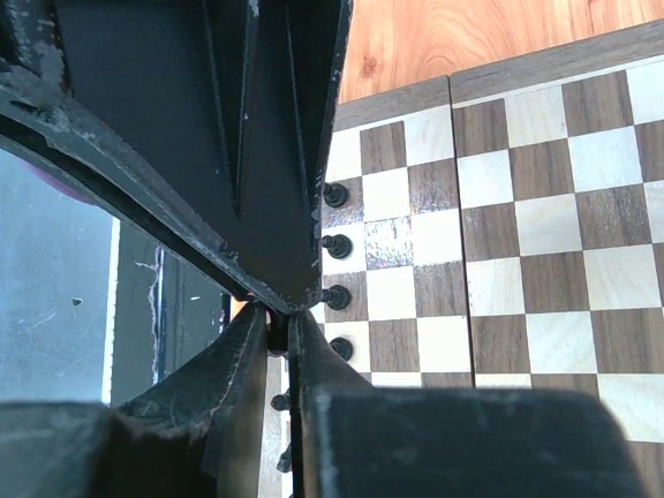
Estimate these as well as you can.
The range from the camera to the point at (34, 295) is 481 millimeters.
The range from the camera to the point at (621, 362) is 245 millimeters.
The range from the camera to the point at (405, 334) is 291 millimeters.
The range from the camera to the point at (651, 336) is 242 millimeters.
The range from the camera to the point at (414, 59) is 347 millimeters.
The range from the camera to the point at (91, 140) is 79 millimeters.
